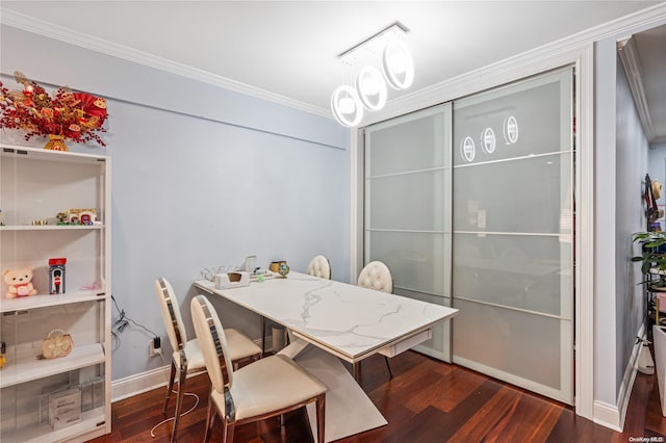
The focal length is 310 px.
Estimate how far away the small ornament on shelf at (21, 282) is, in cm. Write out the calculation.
Opposite edges: (2, 280), (33, 275)
Actual size: about 18.1 cm
Size in the image = sqrt((33 - 2)^2 + (280 - 275)^2) = 31 px
Distance = focal length * actual size / size in the image = 310 * 18.1 / 31 = 181.0 cm
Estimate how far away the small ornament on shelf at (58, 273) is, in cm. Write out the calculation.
Opposite edges: (57, 257), (57, 294)
Actual size: about 22.7 cm
Size in the image = 294 - 257 = 37 px
Distance = focal length * actual size / size in the image = 310 * 22.7 / 37 = 190.2 cm
